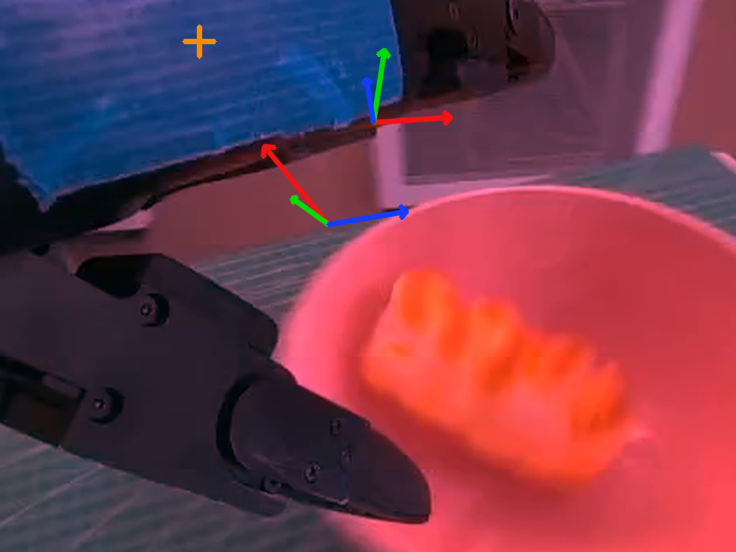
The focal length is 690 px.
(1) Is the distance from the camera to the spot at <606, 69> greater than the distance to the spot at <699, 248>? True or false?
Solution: true
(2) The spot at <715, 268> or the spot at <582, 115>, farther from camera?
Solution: the spot at <582, 115>
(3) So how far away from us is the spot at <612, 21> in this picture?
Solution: 4.5 ft
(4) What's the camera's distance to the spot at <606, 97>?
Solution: 4.9 ft
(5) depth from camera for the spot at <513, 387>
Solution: 0.9 ft
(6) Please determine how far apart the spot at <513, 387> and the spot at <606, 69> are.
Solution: 4.5 ft
